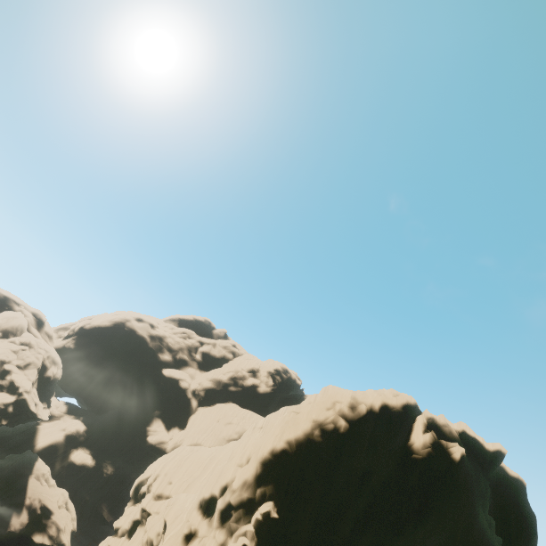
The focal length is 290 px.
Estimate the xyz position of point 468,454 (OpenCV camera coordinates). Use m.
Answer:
(17.17, 16.08, 25.29)

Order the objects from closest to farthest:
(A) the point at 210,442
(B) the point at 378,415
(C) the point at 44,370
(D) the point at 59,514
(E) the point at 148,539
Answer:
(B) the point at 378,415
(E) the point at 148,539
(D) the point at 59,514
(C) the point at 44,370
(A) the point at 210,442

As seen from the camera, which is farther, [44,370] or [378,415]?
[44,370]

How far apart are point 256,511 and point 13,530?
48.8m

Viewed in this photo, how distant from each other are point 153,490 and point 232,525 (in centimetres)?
1985

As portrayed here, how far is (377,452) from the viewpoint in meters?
24.1

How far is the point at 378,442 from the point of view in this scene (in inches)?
962

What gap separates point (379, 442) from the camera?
80.0 ft

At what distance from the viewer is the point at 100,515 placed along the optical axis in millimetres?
66665

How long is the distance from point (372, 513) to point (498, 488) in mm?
19123

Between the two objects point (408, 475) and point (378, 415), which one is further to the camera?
point (378, 415)

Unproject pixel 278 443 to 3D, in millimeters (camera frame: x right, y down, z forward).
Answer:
(421, 13682, 22720)

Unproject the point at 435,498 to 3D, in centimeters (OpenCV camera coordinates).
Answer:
(1139, 1591, 2013)

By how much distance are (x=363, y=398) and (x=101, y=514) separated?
7904 centimetres

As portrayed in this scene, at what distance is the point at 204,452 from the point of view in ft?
135

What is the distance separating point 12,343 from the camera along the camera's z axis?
63.7 metres

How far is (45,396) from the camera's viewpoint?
62720 millimetres

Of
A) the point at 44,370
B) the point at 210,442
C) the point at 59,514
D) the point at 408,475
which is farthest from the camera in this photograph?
the point at 210,442

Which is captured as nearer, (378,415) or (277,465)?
(277,465)

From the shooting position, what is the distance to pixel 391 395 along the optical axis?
1080 inches

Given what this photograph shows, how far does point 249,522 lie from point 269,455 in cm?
453

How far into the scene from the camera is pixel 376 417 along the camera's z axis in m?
24.4

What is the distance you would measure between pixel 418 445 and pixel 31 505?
62329 millimetres
